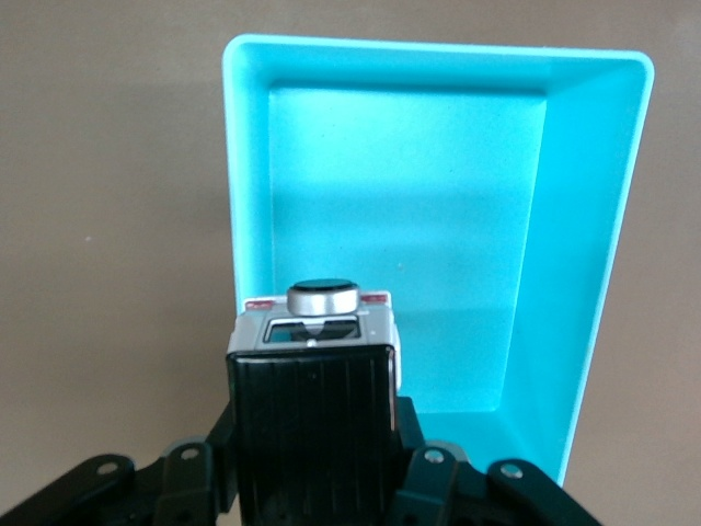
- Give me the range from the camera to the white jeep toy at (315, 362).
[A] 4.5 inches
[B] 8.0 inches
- A
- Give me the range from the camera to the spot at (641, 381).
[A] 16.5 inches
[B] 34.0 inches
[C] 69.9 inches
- A
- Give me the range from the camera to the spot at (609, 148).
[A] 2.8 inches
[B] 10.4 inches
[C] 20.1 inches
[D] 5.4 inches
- B
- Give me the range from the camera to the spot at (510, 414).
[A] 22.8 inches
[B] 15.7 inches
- B
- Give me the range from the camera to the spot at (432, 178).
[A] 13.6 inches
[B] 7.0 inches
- A
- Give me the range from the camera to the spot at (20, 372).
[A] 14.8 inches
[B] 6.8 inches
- A
